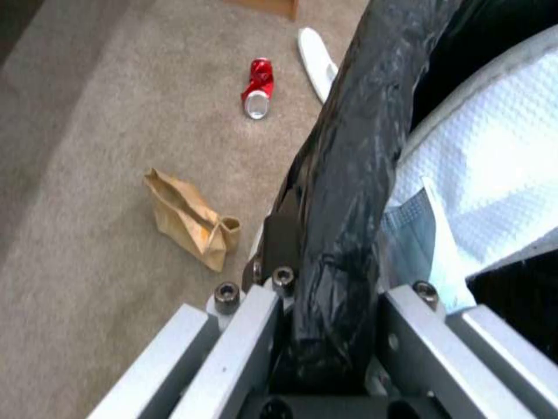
> Guess how far the can at [258, 87] is from the lens. (Unit: meters)
Around 0.640 m.
> Which is the more faraway one, the point at [204, 54] or the point at [418, 311]?
The point at [204, 54] is further away.
> Give me the range from the camera to the point at [152, 166]. (Unit: meters)
Its depth is about 0.549 m.
> Order the point at [107, 32] and the point at [409, 339] by distance to the camera: which is closest?
The point at [409, 339] sits closer.
> Report the point-to-point distance between the point at [107, 32] and the can at [258, 87]. (Unit: meters)
Close to 0.375 m.
